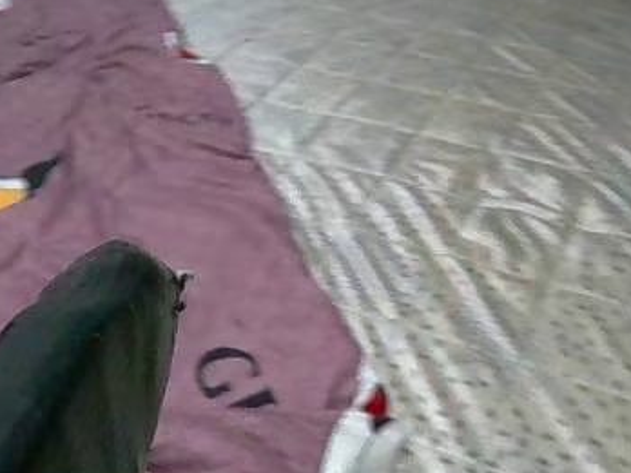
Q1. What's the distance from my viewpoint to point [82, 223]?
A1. approximately 65.7 cm

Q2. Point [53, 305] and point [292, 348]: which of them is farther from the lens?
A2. point [292, 348]

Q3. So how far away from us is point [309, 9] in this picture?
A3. approximately 108.6 cm

